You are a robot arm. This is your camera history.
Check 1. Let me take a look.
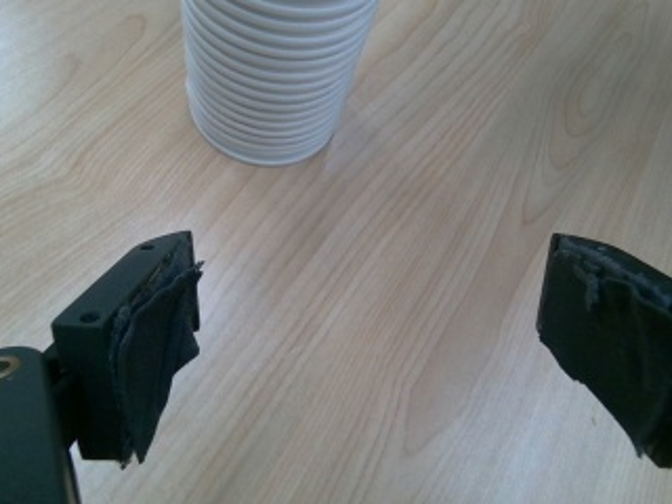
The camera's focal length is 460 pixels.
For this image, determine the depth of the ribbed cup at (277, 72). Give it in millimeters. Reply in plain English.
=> About 162mm.
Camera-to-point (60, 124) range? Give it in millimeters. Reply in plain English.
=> Roughly 196mm from the viewpoint.
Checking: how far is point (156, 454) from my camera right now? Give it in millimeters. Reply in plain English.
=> 152mm.
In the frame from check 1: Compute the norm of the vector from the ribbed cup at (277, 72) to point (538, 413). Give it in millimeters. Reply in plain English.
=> Around 170mm.
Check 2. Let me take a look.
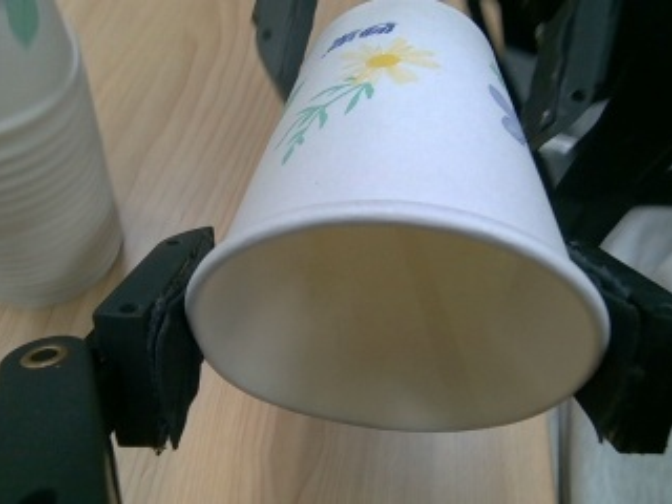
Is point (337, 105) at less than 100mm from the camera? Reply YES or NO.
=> YES
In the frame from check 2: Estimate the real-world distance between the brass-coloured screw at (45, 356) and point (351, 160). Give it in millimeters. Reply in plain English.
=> It's about 55mm.
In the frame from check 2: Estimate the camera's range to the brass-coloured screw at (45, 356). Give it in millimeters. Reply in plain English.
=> About 68mm from the camera.
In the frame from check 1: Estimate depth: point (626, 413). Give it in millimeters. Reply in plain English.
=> 64mm, roughly.
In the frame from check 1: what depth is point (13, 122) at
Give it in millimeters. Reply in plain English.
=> Somewhere near 191mm.
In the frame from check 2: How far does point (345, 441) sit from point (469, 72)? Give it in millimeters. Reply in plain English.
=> Looks like 167mm.
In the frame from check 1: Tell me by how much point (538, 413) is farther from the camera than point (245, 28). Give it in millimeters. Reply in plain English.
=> Point (538, 413) sits 45mm further back.
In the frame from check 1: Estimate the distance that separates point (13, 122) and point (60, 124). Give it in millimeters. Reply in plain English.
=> Estimated: 18mm.
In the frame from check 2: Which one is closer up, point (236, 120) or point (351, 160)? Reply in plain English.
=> The closer one is point (351, 160).
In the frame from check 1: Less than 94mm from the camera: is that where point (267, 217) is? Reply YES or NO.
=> NO
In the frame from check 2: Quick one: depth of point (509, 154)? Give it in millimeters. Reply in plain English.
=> 77mm, roughly.
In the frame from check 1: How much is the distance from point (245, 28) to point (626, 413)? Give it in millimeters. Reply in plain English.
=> 144mm
